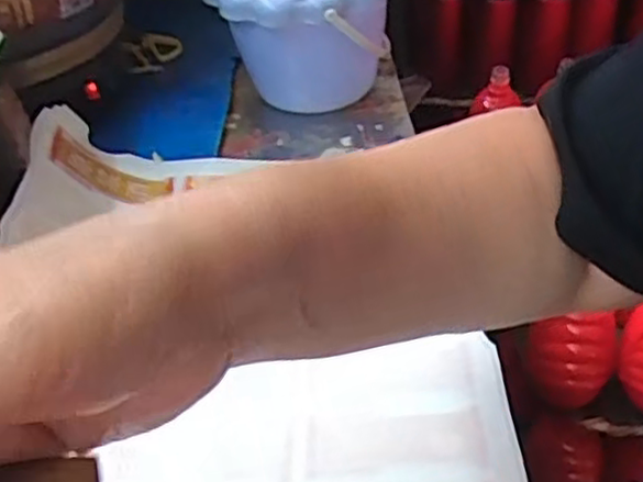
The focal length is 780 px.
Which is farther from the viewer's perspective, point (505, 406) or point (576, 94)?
point (505, 406)

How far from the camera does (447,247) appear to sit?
27.9 cm

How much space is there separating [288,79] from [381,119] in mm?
86

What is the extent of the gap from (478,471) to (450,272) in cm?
14.8

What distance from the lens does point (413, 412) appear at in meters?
0.414

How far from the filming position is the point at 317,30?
58.8cm

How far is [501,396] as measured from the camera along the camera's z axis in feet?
1.369

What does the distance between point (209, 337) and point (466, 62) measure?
1.144 meters

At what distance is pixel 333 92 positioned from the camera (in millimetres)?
663

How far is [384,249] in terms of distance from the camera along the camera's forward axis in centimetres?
25.8

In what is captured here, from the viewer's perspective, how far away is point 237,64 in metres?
0.745

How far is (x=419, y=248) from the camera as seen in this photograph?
0.270 m

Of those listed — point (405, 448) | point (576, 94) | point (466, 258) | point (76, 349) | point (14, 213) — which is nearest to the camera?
point (76, 349)

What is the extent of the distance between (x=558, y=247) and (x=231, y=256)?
0.164m

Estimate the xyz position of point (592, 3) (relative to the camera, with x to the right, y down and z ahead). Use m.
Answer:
(0.451, -0.395, 1.276)

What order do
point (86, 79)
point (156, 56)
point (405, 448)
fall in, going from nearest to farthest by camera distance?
1. point (405, 448)
2. point (86, 79)
3. point (156, 56)

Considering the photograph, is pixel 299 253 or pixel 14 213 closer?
pixel 299 253

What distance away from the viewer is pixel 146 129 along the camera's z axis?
25.27 inches

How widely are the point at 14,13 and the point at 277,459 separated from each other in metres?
0.336

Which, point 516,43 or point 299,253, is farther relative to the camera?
point 516,43

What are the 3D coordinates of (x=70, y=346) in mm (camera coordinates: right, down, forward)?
(-52, 22, 168)

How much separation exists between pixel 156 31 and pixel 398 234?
0.560 meters

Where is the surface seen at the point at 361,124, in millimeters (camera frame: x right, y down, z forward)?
(33, -97, 651)
